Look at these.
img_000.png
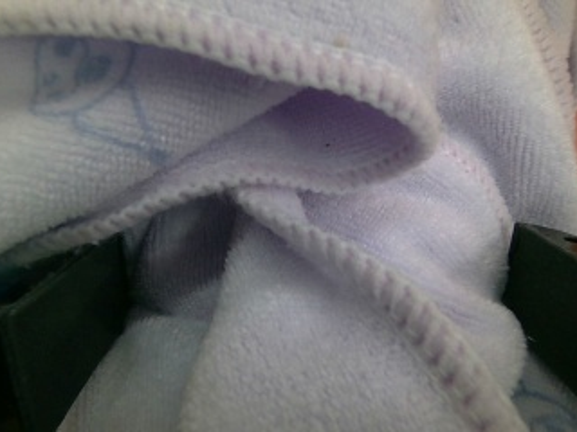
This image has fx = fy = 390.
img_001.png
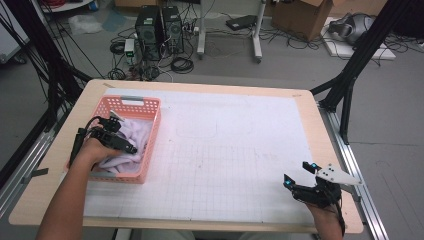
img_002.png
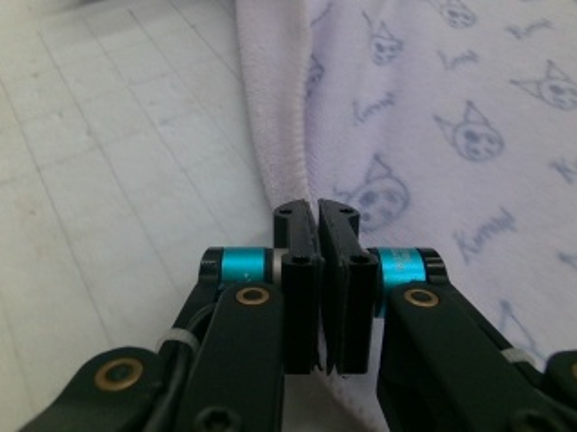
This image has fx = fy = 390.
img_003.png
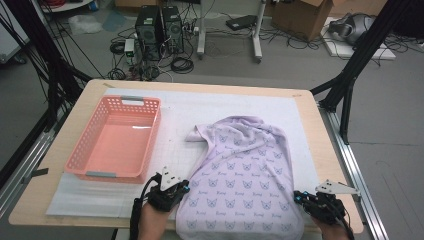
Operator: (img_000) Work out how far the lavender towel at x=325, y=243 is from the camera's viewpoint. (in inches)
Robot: It's about 2.5 inches away.
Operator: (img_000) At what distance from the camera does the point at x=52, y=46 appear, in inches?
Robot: Estimated at 2.4 inches.
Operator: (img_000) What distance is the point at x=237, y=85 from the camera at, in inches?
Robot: Its depth is about 2.4 inches.
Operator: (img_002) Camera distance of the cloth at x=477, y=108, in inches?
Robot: 6.3 inches from the camera.
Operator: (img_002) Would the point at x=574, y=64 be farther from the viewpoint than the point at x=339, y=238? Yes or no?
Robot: yes
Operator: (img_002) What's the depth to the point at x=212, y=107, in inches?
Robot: Maybe 5.8 inches.
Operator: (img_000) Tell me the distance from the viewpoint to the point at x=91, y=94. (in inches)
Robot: That's 2.4 inches.
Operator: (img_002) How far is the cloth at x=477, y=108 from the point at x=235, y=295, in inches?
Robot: My estimate is 5.4 inches.
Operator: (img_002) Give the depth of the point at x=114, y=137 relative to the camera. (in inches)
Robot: About 5.3 inches.
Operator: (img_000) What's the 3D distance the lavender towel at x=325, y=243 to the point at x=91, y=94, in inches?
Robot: Roughly 1.8 inches in a straight line.
